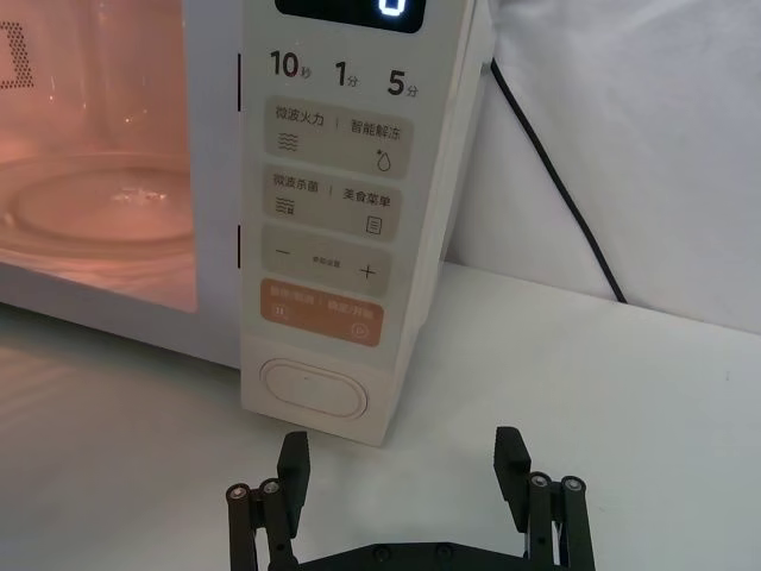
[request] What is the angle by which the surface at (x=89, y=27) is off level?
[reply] 89°
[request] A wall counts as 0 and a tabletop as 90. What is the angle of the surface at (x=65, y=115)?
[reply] 1°
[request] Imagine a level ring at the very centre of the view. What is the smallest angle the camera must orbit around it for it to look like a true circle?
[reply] 63°
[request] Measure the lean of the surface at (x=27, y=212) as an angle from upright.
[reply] 88°
